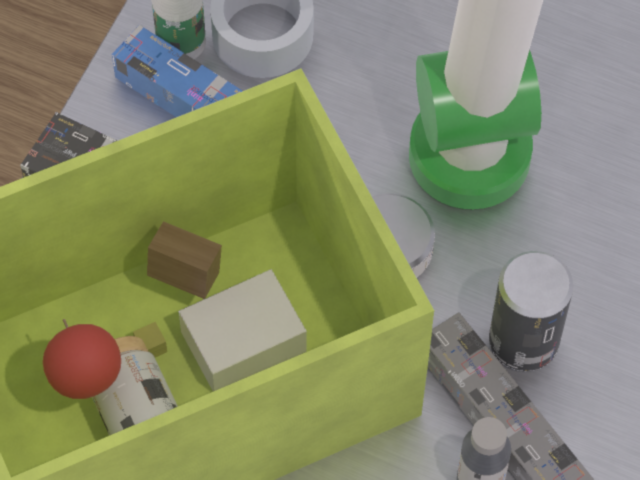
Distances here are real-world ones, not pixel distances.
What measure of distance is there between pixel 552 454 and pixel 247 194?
374 millimetres

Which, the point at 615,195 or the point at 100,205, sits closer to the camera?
the point at 100,205

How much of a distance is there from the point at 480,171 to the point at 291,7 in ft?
0.893

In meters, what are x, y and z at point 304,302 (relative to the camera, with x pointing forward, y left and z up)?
(2.014, 0.015, -0.059)

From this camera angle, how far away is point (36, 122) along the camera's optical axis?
124.89 inches

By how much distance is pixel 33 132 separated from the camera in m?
3.164

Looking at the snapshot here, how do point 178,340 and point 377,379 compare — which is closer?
point 377,379

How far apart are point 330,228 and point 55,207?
0.854ft

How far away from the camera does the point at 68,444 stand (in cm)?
194.6

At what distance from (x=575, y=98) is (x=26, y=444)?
0.638m

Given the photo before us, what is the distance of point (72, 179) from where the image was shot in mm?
1843

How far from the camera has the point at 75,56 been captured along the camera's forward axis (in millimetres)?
3226

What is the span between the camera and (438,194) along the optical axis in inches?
80.88

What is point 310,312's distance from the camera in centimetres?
200.9

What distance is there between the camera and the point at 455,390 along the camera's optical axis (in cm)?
195.1

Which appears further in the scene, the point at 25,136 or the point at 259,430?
the point at 25,136

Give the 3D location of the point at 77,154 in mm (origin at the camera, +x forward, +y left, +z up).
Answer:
(2035, 230, 81)
